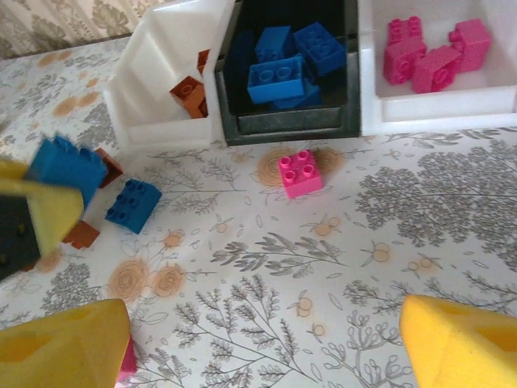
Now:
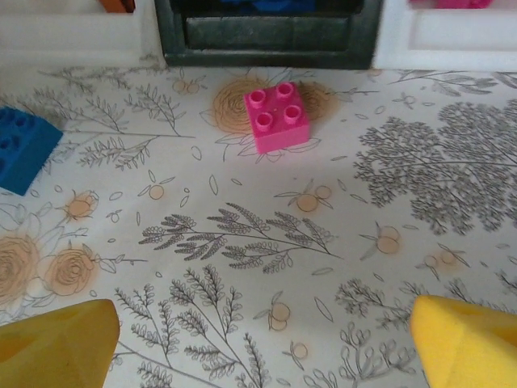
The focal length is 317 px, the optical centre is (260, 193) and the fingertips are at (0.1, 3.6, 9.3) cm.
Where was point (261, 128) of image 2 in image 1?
[288, 181]
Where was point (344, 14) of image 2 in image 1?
[336, 105]
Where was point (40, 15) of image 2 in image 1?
[153, 124]
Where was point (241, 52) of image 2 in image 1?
[274, 133]
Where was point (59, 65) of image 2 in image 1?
[159, 151]
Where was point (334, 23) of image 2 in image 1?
[331, 111]
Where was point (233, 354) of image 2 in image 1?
[273, 333]
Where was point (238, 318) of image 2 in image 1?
[276, 309]
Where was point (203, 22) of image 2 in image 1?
[249, 118]
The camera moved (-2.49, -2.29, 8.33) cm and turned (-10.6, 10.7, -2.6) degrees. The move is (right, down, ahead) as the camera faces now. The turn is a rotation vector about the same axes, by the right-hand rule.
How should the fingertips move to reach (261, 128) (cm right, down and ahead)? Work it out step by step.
In image 1: (288, 181)
Lens distortion: small
Corrected for the turn = (288, 181) rotated by (10.6, -10.7, 2.6) degrees = (230, 121)
Disparity in x = 230 - 261 = -31 px
Pixels from centre = 230 - 260 = -30 px
Depth = (focal length * move right - pixels from centre * move ahead) / disparity = (317 * (-2.49) - (-30) * 8.33) / (-31) = (-789.33 - (-249.9)) / (-31) = -539.43 / (-31) = 17.4 cm
Right of the camera = (x - centre x) * depth / focal length = (261 - 260) * 17.4 / 317 = 0.1 cm
Down from the camera = (y - centre y) * depth / focal length = (128 - 193) * 17.4 / 317 = -3.6 cm
From the fingertips = (right, down, depth) - fingertips = (0.1, -3.6, 17.4) - (0.1, 3.6, 9.3) = (0.0, -7.2, 8.1) cm
Would closing now pinch that exact spot? no
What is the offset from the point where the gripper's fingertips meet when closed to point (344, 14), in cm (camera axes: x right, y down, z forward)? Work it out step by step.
In image 1: (336, 105)
Lens distortion: small
Corrected for the turn = (336, 105) rotated by (10.6, -10.7, 2.6) degrees = (284, 44)
Disparity in x = 284 - 344 = -60 px
Pixels from centre = 284 - 260 = 24 px
Depth = (focal length * move right - pixels from centre * move ahead) / disparity = (317 * (-2.49) - 24 * 8.33) / (-60) = (-789.33 - 199.92) / (-60) = -989.25 / (-60) = 16.5 cm
Right of the camera = (x - centre x) * depth / focal length = (344 - 260) * 16.5 / 317 = 4.4 cm
Down from the camera = (y - centre y) * depth / focal length = (14 - 193) * 16.5 / 317 = -9.3 cm
From the fingertips = (right, down, depth) - fingertips = (4.4, -9.3, 16.5) - (0.1, 3.6, 9.3) = (4.3, -12.9, 7.2) cm
Would closing now pinch that exact spot? no
